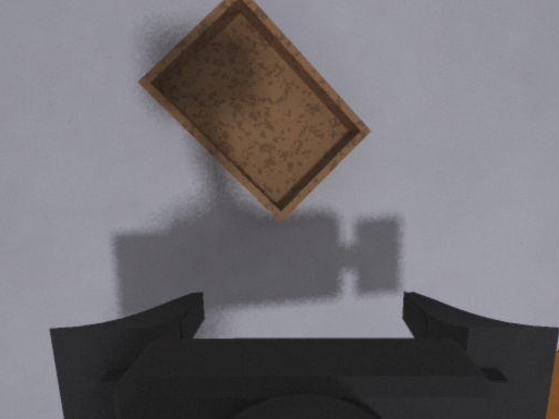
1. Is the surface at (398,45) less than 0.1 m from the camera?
no
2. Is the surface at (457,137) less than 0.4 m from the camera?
yes
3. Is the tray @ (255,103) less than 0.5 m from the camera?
yes
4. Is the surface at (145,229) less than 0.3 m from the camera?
yes
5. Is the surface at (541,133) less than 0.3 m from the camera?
yes
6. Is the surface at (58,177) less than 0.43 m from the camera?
yes
